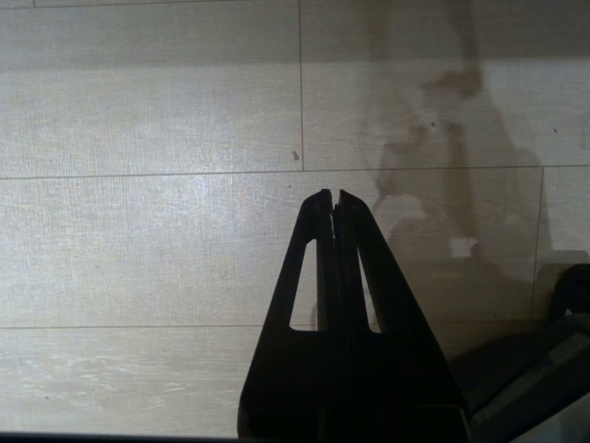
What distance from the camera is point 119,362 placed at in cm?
55.9

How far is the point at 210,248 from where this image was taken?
0.527 m

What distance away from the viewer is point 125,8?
1.567ft

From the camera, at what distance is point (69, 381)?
566mm

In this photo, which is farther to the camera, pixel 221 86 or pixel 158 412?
pixel 158 412

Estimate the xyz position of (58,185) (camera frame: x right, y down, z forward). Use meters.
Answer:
(-0.290, -0.045, 0.518)

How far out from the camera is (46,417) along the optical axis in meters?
0.577

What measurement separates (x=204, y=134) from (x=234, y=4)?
0.492 feet

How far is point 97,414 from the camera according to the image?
22.60 inches

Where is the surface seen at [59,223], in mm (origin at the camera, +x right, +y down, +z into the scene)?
(-294, 2, 527)

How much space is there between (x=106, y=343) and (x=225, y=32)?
0.419 m

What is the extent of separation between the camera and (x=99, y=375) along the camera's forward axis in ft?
1.849

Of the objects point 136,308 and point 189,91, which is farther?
point 136,308

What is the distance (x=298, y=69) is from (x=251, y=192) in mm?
154

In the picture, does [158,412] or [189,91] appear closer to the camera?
[189,91]

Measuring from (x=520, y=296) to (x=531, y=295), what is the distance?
0.014m

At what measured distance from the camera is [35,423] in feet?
1.890

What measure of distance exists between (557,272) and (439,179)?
7.58 inches

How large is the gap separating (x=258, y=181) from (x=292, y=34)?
0.564 feet

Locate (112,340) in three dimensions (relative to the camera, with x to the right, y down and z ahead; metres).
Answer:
(-0.239, 0.156, 0.553)

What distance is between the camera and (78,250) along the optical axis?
0.532m
